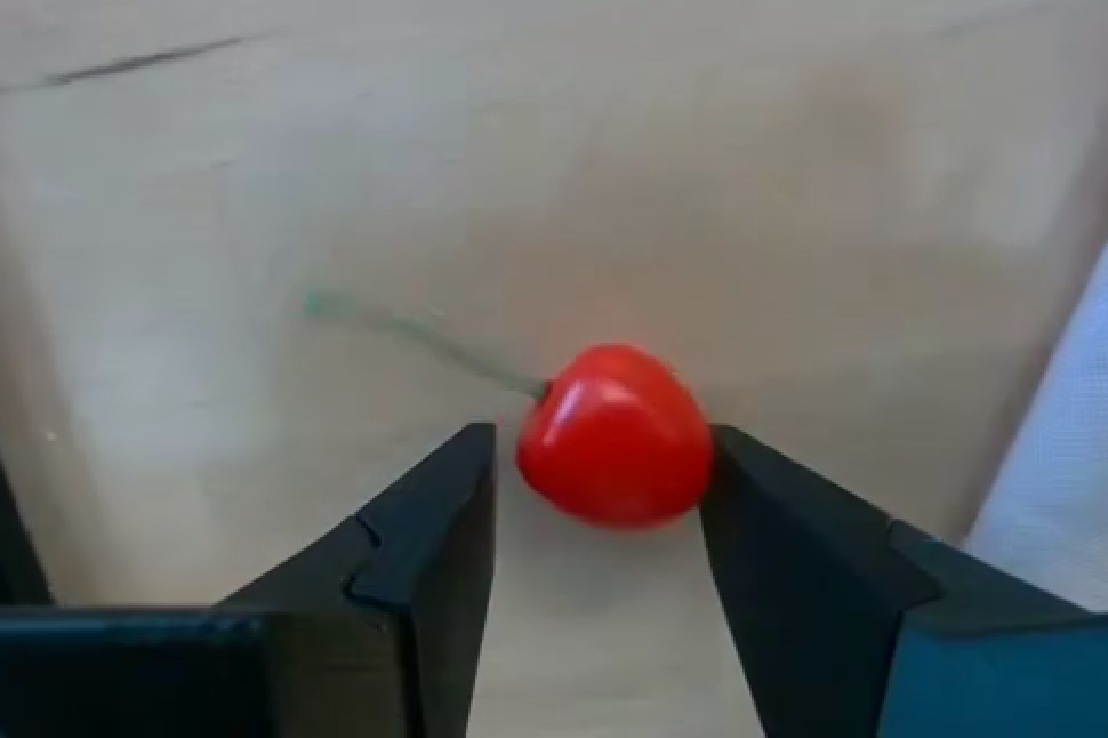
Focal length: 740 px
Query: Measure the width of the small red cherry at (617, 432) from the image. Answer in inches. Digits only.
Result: 1.0
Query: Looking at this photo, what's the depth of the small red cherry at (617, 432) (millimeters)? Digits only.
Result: 97
